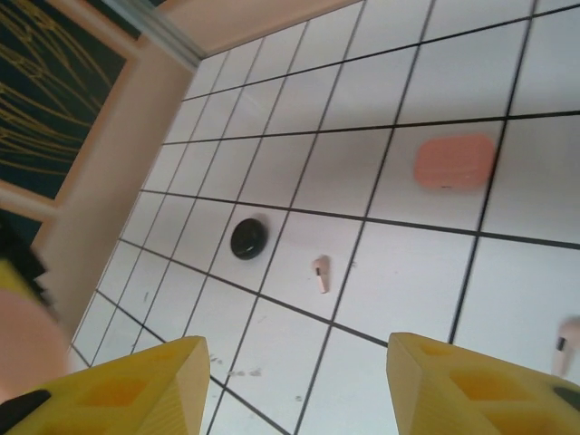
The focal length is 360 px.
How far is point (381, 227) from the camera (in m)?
0.321
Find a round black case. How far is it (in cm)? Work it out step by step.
Position in the image: (248, 237)
Endpoints: (234, 253), (263, 224)
Span in pixels = √((263 − 234)² + (253 − 224)²) = 41 px
True span ≈ 4.7 cm
Distance from the camera = focal length × true span ÷ span in pixels = 360 × 4.7 ÷ 41 = 41.3 cm
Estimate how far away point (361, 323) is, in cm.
29.9
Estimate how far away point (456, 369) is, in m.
0.070
